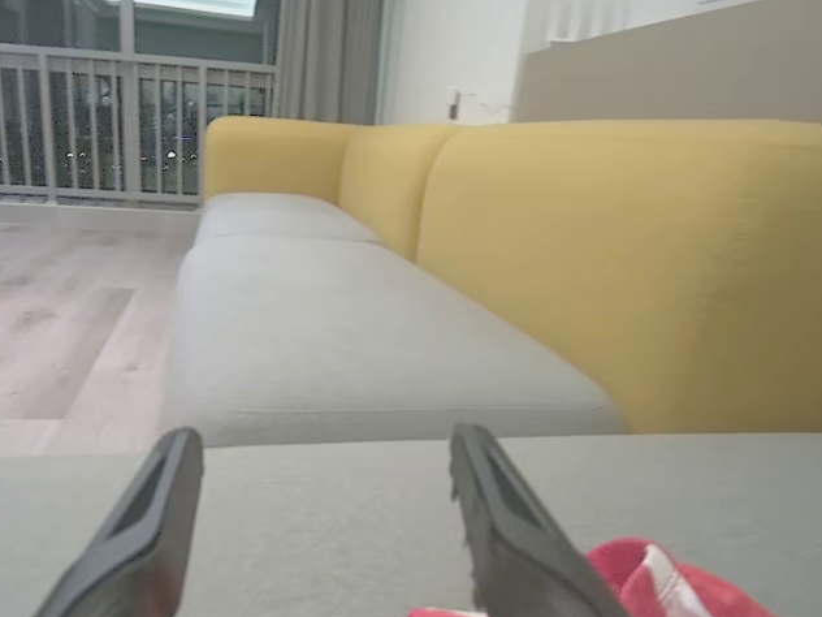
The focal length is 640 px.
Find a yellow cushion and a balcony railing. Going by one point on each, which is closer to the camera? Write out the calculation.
Yellow cushion: pixel (693, 250), depth ≈ 73.7 cm
Balcony railing: pixel (76, 124), depth ≈ 377.5 cm
Compare the depths: 73.7 < 377.5
Closer: yellow cushion
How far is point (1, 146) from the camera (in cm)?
376.7
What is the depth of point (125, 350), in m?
1.834
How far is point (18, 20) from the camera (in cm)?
360.1
